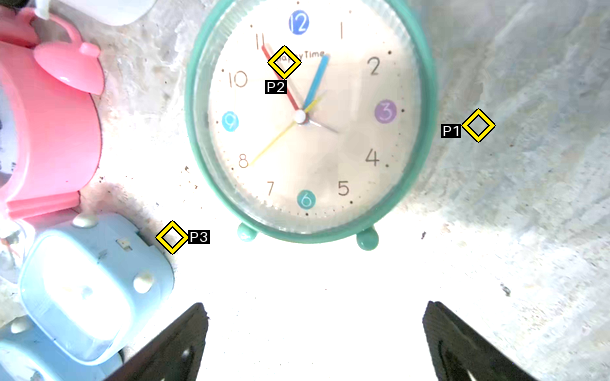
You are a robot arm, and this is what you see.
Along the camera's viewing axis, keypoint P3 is 18.4 centimetres out.
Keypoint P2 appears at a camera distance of 12.2 centimetres.
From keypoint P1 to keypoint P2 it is 11.8 centimetres.
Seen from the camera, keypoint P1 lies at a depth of 12.7 centimetres.
